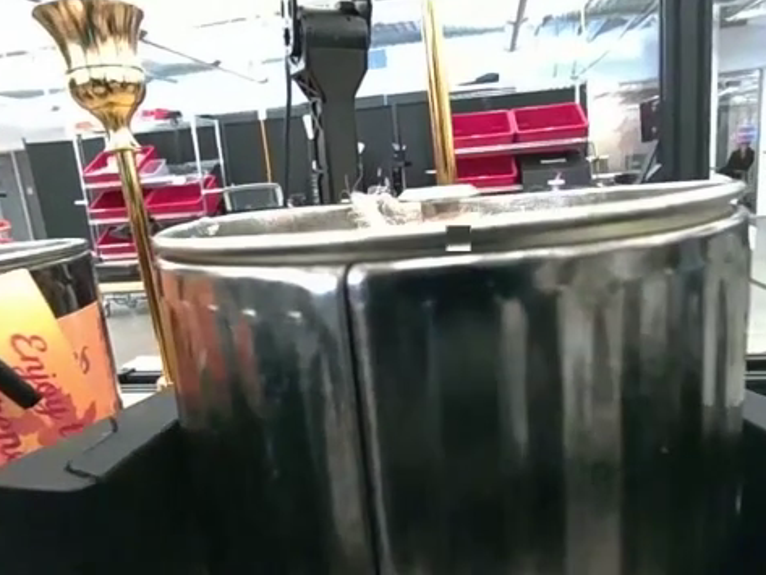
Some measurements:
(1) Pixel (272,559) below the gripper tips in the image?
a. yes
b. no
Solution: a
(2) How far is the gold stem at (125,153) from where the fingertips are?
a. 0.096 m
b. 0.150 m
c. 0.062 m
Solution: b
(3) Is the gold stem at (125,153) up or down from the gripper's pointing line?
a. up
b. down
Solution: a
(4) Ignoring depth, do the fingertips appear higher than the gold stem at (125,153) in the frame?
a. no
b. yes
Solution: a
